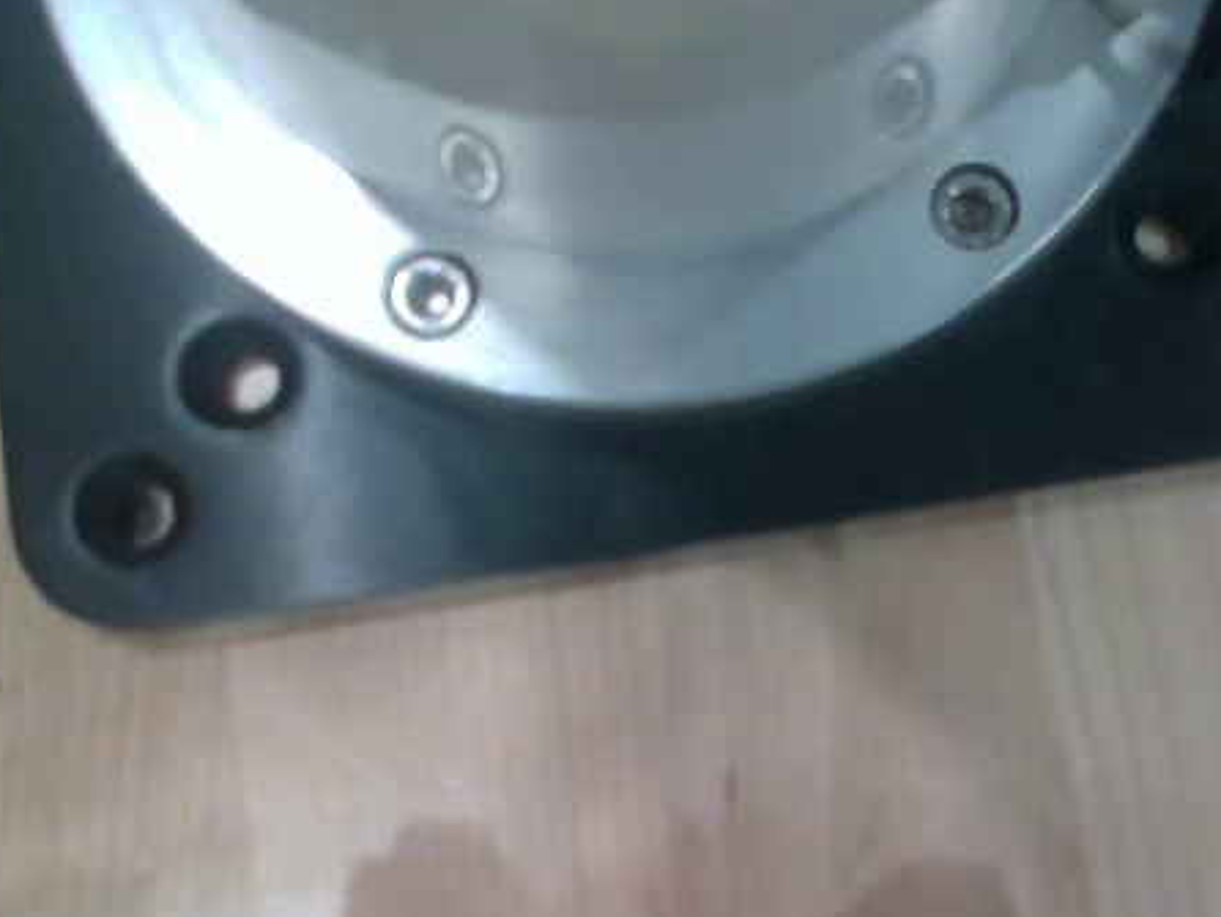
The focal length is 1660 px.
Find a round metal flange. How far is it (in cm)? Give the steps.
Pixel: (726, 250)
Edges: (100, 118), (1097, 191)
Size in the image = √((1097 - 100)² + (191 - 118)²) = 1000 px
Real size ≈ 9.8 cm
Distance from the camera = focal length · real size / size in the image = 1660 · 9.8 / 1000 = 16.3 cm
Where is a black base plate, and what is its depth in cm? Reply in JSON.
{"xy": [387, 483], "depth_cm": 17.2}
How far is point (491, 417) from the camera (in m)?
0.173
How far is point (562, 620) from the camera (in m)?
0.175
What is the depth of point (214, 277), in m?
0.174
